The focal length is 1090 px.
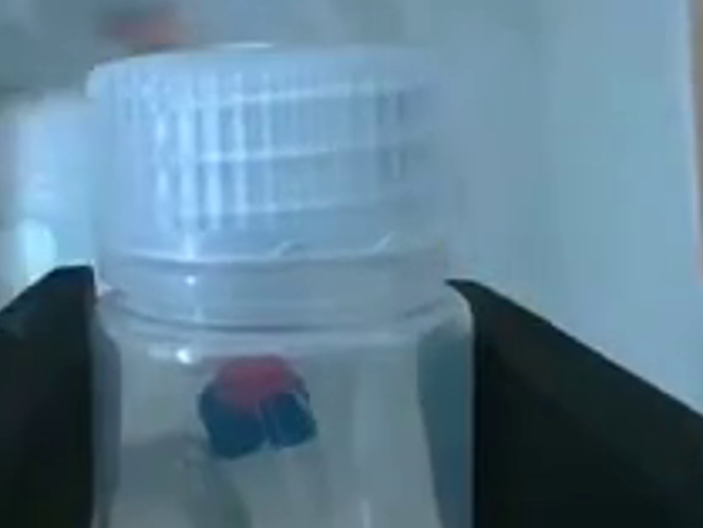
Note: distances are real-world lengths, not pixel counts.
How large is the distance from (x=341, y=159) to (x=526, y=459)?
0.027 m

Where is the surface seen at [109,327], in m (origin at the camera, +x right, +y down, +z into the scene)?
(-0.020, 0.005, 0.087)

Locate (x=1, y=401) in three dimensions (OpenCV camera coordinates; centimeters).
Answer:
(-2.5, 1.0, 7.6)

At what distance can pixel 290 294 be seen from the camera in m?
0.084

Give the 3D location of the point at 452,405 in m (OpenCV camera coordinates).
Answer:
(0.008, 0.011, 0.092)

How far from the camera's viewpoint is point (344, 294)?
0.279ft

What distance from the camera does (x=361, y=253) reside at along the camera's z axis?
8.5 centimetres

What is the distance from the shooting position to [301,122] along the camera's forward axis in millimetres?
83

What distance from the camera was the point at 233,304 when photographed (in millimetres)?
83

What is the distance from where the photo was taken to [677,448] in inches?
2.99

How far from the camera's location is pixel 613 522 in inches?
2.98

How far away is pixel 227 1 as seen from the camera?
22.2 centimetres

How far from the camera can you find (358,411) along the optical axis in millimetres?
87
